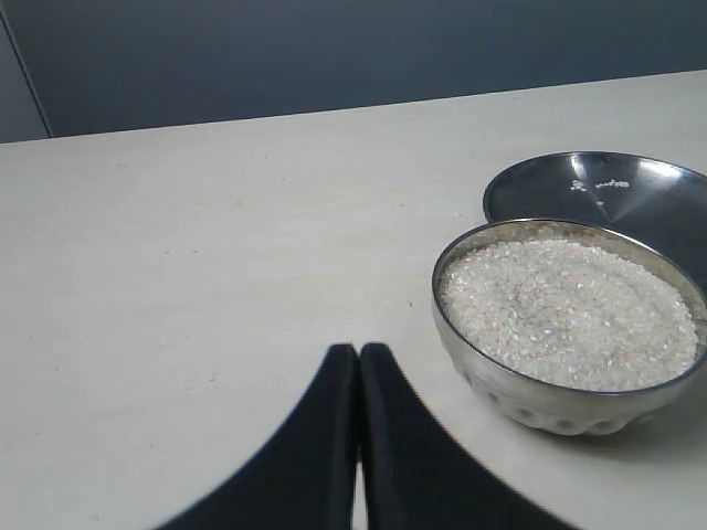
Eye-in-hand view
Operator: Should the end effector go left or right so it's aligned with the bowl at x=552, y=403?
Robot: right
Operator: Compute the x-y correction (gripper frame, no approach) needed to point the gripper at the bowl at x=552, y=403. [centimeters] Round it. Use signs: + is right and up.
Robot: [9, -8]
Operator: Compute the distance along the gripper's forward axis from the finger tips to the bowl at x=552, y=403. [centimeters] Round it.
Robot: 10
